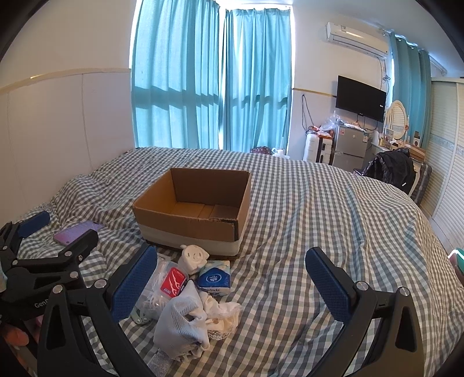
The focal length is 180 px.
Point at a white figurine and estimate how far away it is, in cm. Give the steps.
Pixel: (193, 258)
Edges: (180, 256), (205, 265)
Size in the image = √((205 − 180)² + (265 − 256)²) = 27 px
Actual size ≈ 4.4 cm
Depth = focal length × actual size ÷ size in the image = 180 × 4.4 ÷ 27 = 29.3 cm
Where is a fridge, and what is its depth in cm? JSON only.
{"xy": [349, 148], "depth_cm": 161.7}
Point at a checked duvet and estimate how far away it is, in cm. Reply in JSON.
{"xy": [319, 217], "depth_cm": 41.8}
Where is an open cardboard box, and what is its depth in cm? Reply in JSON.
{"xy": [188, 223], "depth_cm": 29.9}
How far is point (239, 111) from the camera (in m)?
2.27
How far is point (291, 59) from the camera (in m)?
1.73
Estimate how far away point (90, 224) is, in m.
0.39
